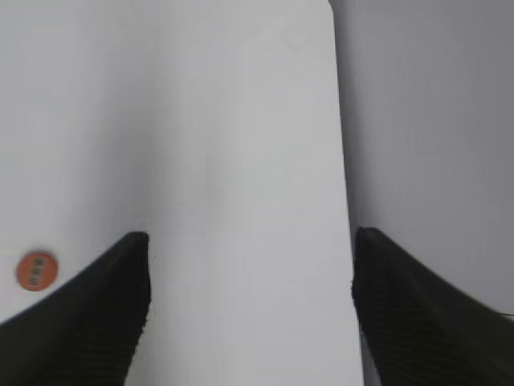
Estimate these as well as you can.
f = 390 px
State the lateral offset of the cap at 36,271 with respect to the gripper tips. 6.5in left
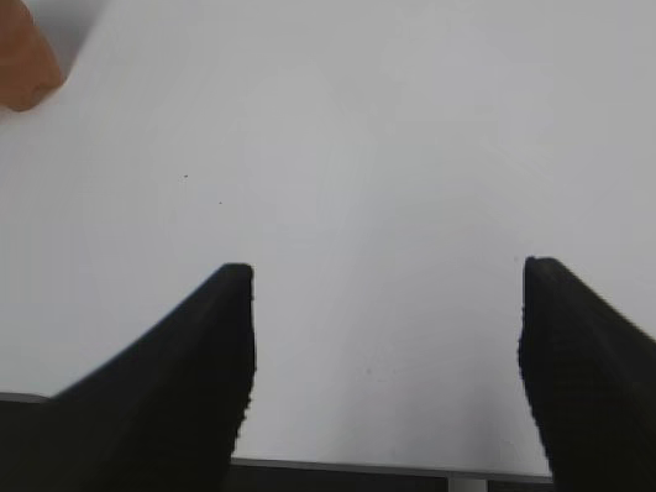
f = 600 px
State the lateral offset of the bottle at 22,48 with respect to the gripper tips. 9.1in left
